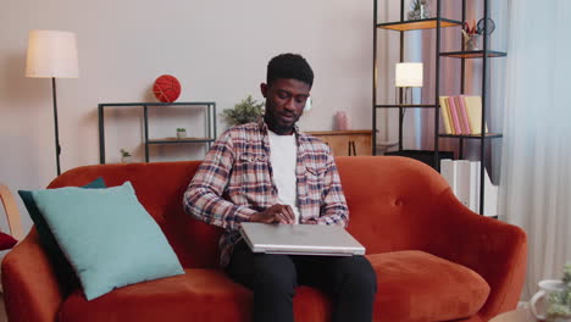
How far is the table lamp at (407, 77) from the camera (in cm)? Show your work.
Edge pixels: (394, 75), (423, 75)
Actual size ~ 19.5 cm
Size in the image = 423 - 394 = 29 px
Focal length ~ 610 px
Depth = focal length * actual size / size in the image = 610 * 19.5 / 29 = 410.2 cm
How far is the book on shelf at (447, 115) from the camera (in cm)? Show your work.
Edge pixels: (443, 95), (448, 134)
Actual size ~ 23.4 cm
Size in the image = sqrt((448 - 443)**2 + (134 - 95)**2) = 39 px
Depth = focal length * actual size / size in the image = 610 * 23.4 / 39 = 366.0 cm
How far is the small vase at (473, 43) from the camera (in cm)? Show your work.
Edge pixels: (473, 34), (473, 50)
Actual size ~ 10.2 cm
Size in the image = 50 - 34 = 16 px
Depth = focal length * actual size / size in the image = 610 * 10.2 / 16 = 388.9 cm
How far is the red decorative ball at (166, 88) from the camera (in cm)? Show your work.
Edge pixels: (152, 88), (181, 88)
Actual size ~ 19.5 cm
Size in the image = 181 - 152 = 29 px
Depth = focal length * actual size / size in the image = 610 * 19.5 / 29 = 410.2 cm
